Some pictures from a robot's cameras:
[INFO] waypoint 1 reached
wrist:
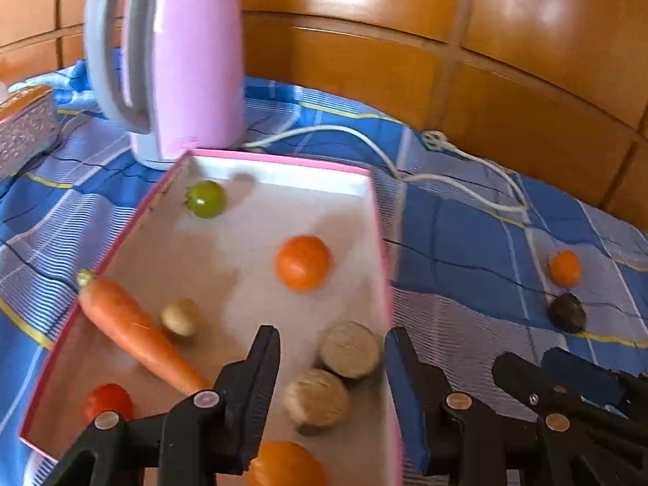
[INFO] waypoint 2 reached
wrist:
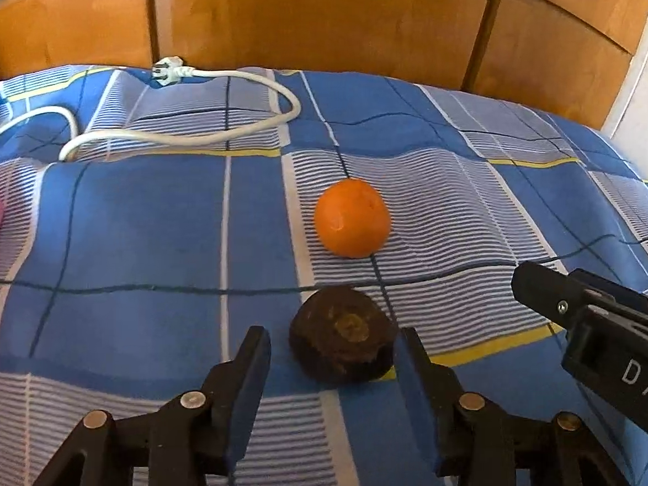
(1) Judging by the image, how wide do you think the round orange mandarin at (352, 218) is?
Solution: About 1.5 inches.
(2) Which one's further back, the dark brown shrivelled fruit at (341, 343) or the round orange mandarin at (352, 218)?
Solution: The round orange mandarin.
